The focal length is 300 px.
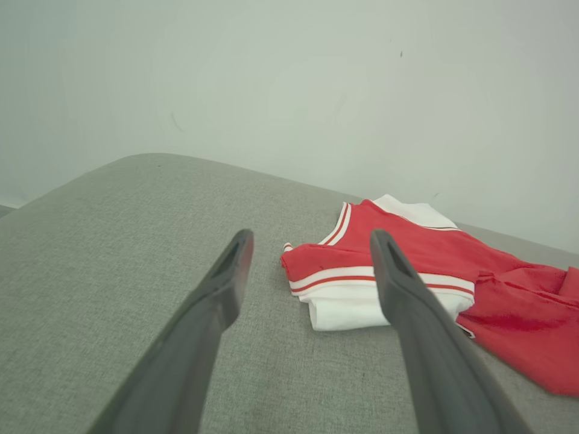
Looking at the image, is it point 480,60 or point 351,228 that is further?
point 480,60

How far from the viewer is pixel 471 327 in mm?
244

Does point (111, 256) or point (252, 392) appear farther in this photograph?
point (111, 256)

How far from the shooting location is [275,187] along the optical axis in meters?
0.437

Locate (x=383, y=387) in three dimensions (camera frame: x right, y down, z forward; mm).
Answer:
(67, 121, 206)

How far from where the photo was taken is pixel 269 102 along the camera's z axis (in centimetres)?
55.8

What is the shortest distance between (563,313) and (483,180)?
42.1 cm

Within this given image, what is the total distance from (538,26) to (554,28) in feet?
0.100

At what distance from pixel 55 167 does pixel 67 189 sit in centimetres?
40.1

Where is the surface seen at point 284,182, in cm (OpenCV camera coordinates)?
(-0.8, -5.4, 46.2)

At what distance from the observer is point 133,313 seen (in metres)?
0.222

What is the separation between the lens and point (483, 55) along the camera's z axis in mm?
488

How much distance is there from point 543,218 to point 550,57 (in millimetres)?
354

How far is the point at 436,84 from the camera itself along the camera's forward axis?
51.8cm

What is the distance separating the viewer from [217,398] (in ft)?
0.612

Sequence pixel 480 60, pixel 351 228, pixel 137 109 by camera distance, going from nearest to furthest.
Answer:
pixel 351 228 < pixel 480 60 < pixel 137 109

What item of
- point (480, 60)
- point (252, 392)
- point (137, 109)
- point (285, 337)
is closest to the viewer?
point (252, 392)

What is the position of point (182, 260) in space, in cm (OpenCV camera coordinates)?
(-9.6, 3.9, 27.2)

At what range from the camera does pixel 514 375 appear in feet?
0.746

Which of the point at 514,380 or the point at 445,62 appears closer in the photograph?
the point at 514,380

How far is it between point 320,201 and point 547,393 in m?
0.310

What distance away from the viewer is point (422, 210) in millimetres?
436

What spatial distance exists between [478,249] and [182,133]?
55.8 centimetres
